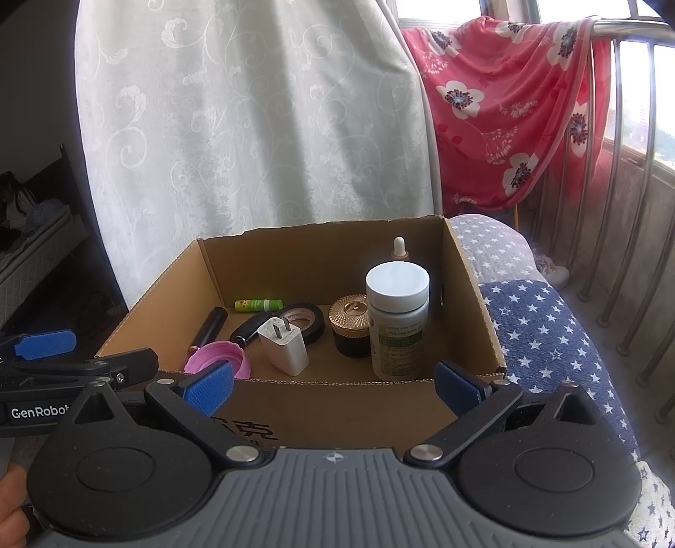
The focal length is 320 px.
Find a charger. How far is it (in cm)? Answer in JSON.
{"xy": [282, 341], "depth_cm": 28.4}
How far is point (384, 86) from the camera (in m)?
0.880
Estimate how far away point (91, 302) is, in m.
1.415
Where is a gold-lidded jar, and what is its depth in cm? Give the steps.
Position in the image: (348, 315)
Edge pixels: (346, 295), (354, 357)
Apparent span = √((354 - 346)² + (357 - 295)²) = 63 px
Physical span ≈ 6.4 cm
Depth = focal length · physical span / apparent span = 320 · 6.4 / 63 = 32.5 cm
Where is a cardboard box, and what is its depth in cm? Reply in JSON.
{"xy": [336, 404], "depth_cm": 17.2}
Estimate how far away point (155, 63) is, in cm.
37.8
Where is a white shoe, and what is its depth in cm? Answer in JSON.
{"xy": [556, 275], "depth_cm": 98.7}
